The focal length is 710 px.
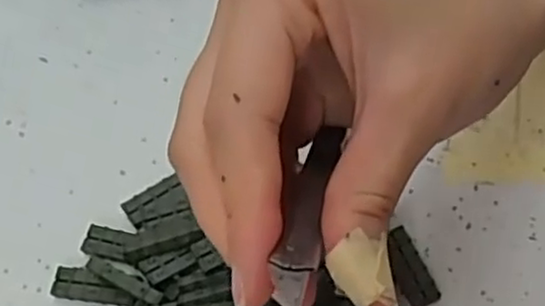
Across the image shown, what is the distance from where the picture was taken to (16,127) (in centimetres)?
32.3

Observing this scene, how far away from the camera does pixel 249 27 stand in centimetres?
16.2

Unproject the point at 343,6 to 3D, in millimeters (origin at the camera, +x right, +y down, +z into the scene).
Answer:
(17, -34, 167)

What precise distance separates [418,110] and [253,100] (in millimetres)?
38

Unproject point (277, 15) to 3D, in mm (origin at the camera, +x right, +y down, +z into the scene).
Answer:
(2, -30, 163)

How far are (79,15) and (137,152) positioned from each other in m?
0.080

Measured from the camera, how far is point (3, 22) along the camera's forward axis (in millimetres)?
352

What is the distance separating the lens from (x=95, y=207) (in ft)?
0.965

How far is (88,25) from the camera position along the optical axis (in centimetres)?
34.3

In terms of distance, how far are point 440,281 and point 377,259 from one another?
0.113 m

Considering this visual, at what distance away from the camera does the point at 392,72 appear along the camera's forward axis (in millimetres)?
165

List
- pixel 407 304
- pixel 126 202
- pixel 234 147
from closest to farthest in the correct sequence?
1. pixel 234 147
2. pixel 407 304
3. pixel 126 202

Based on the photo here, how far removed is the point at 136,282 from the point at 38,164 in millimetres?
82

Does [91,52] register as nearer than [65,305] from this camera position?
No

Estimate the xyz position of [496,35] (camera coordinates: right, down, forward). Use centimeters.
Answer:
(5.7, -3.0, 17.7)

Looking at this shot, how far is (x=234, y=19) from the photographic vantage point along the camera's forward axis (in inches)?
6.47

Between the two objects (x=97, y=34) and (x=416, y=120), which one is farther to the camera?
(x=97, y=34)

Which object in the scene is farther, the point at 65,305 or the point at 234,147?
the point at 65,305

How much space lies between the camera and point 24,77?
0.336 metres

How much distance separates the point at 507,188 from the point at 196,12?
0.162 m

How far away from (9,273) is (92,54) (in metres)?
0.104

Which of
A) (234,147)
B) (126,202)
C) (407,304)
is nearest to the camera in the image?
(234,147)

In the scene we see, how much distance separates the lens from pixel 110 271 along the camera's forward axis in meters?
0.264
